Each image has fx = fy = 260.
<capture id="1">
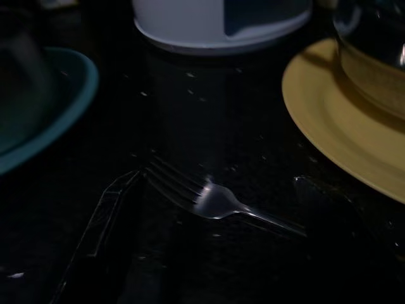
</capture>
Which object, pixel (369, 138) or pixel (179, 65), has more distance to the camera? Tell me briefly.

Comparing pixel (369, 138) with pixel (179, 65), the object at greater depth is pixel (179, 65).

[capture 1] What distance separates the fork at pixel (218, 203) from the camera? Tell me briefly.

Measured from the camera, the fork at pixel (218, 203) is 15.1 cm away.

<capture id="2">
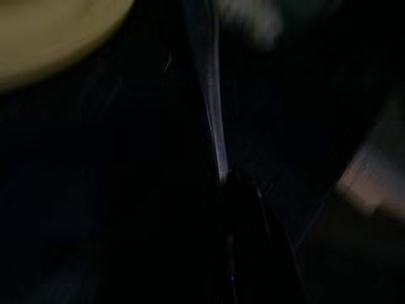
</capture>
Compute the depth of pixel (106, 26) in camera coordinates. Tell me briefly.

The distance from the camera to pixel (106, 26) is 15.3 cm.

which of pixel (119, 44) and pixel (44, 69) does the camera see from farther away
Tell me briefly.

From the camera's viewpoint, the farther of pixel (119, 44) and pixel (44, 69) is pixel (119, 44).

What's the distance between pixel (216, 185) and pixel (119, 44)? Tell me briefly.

The distance of pixel (216, 185) from pixel (119, 44) is about 11.4 cm.

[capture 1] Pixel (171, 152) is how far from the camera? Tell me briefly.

The range from the camera to pixel (171, 152) is 18.3 cm.

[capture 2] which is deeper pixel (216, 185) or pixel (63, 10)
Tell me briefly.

Of pixel (216, 185) and pixel (63, 10), the more remote from the camera is pixel (63, 10).

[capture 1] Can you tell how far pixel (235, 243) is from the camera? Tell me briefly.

The depth of pixel (235, 243) is 13.5 cm.

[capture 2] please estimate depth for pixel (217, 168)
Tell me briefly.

The camera is separated from pixel (217, 168) by 10.3 cm.

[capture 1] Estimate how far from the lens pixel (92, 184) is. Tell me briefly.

The distance between the lens and pixel (92, 184) is 16.9 cm.

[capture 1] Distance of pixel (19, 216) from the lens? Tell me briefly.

Pixel (19, 216) appears at a camera distance of 15.7 cm.

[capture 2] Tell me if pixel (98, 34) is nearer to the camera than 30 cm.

Yes

